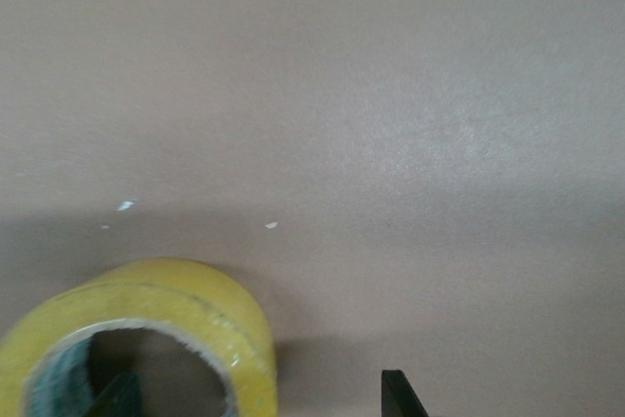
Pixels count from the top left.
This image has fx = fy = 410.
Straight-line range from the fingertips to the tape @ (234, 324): 3.4 cm.
